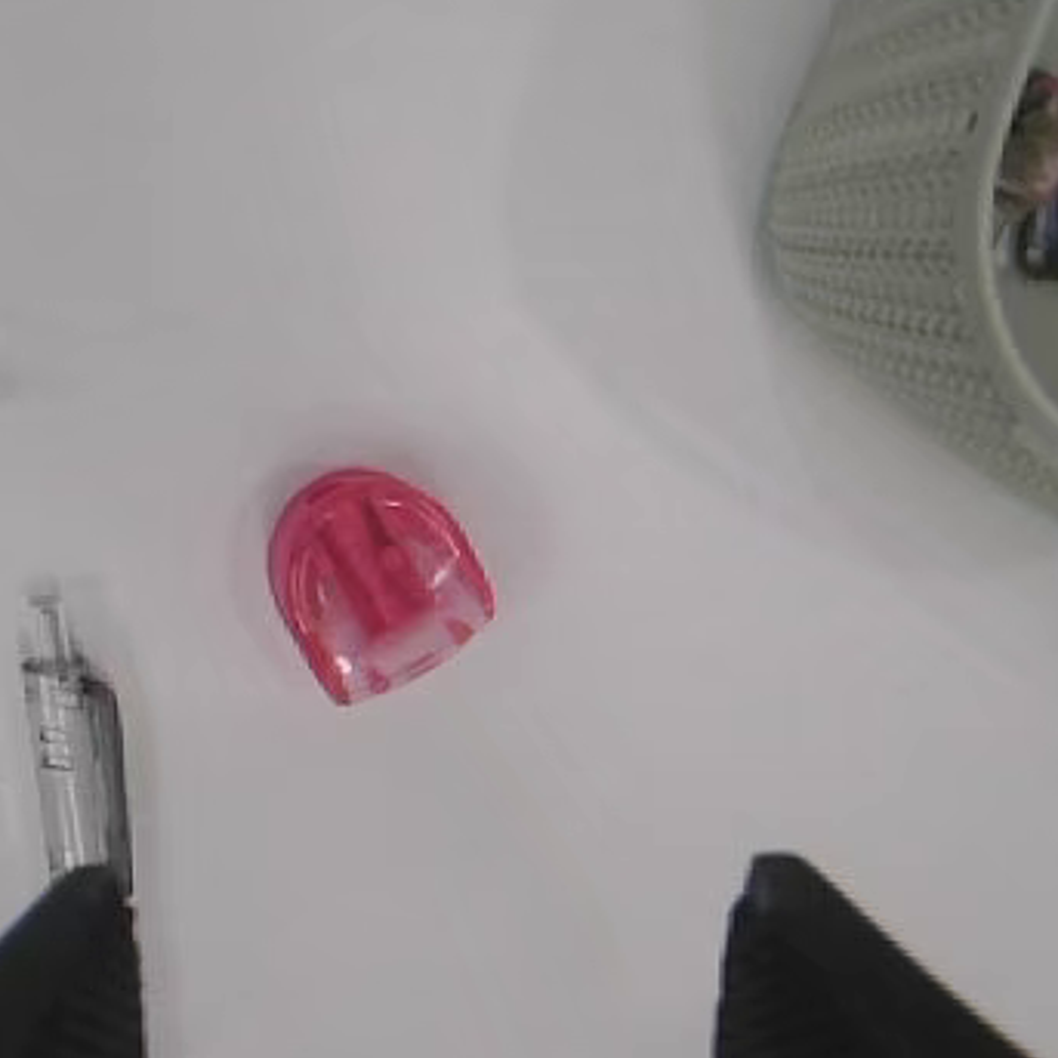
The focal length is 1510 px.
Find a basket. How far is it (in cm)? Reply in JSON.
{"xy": [902, 248], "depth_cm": 22.9}
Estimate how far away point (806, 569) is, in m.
0.32
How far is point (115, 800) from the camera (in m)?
0.28
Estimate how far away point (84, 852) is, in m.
0.28
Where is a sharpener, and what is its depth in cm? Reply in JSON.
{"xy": [377, 581], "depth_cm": 27.7}
